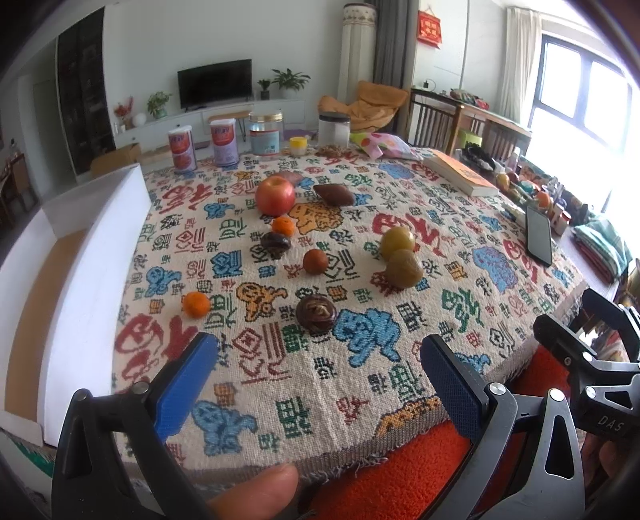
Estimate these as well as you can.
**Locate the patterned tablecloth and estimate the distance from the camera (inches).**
[360, 380], 8.4 inches

